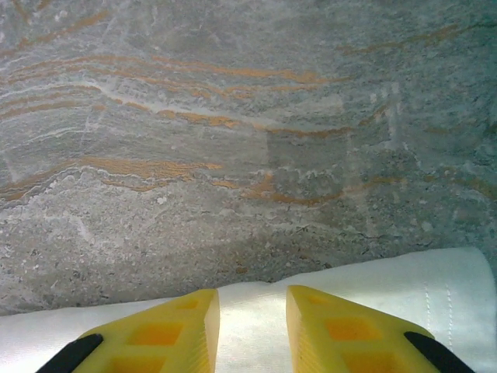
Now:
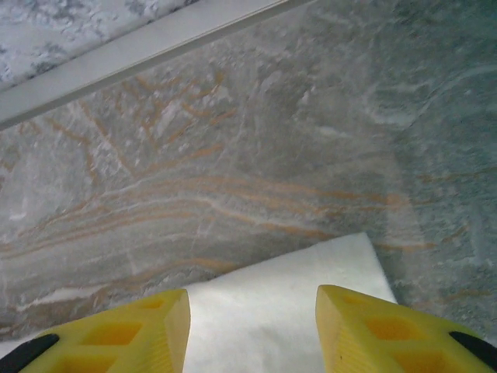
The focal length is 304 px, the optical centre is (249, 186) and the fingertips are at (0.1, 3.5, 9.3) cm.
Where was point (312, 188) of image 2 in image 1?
[218, 65]
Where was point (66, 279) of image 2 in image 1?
out of view
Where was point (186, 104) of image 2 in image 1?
out of view
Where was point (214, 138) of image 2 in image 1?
[99, 3]
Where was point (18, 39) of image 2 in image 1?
out of view
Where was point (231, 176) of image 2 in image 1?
[122, 53]
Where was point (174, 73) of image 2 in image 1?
out of view
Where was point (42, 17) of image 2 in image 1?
out of view
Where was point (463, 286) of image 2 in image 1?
[377, 173]
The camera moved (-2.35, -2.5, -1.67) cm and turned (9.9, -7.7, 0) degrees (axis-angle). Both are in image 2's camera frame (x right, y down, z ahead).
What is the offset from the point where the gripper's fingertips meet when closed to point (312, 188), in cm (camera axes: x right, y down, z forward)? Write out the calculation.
Match in image 1: (218, 65)
Lens distortion: small
Without the rotation = (218, 65) rotated by (-9.9, 7.7, 0) degrees = (260, 123)
Disparity in y = 123 - 188 = -65 px
Pixels from centre = 123 - 186 = -63 px
Depth = (focal length × move down - pixels from centre × move ahead) / disparity = (304 × (-2.5) - (-63) × (-1.67)) / (-65) = (-760 - 105.21) / (-65) = -865.21 / (-65) = 13.3 cm
Right of the camera = (x - centre x) × depth / focal length = (312 - 249) × 13.3 / 304 = 2.8 cm
Down from the camera = (y - centre y) × depth / focal length = (188 - 186) × 13.3 / 304 = 0.1 cm
From the fingertips = (right, down, depth) - fingertips = (2.8, 0.1, 13.3) - (0.1, 3.5, 9.3) = (2.7, -3.4, 4.0) cm
Between the fingers? no
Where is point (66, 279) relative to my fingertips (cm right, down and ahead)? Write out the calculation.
Match in image 1: out of view, so can't triangulate
Estimated depth ≈ 17.2 cm
Right of the camera ≈ -10.5 cm
Down from the camera ≈ 5.3 cm
From the fingertips = (right, down, depth) - fingertips = (-10.5, 5.3, 17.2) - (0.1, 3.5, 9.3) = (-10.6, 1.8, 7.9) cm
Between the fingers? no
